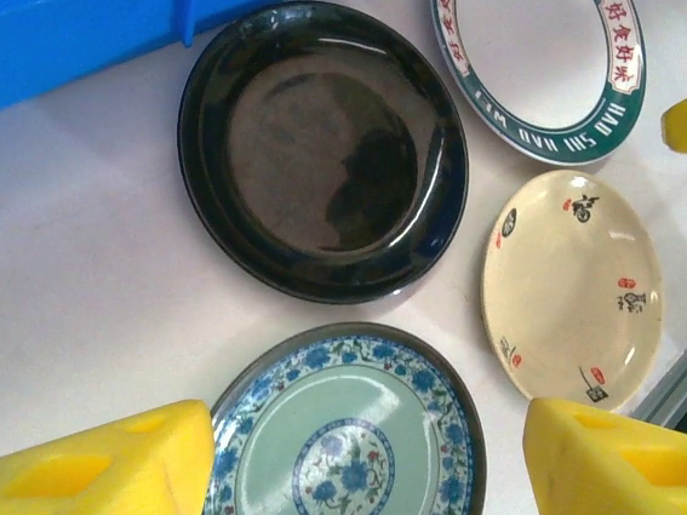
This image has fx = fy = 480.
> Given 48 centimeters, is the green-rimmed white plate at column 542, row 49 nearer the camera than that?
yes
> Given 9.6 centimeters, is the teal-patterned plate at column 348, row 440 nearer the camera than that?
no
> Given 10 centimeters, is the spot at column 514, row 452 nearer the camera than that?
no
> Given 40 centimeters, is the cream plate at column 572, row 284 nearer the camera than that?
yes
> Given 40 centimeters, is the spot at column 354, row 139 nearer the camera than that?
yes
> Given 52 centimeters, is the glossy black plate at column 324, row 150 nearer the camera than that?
yes
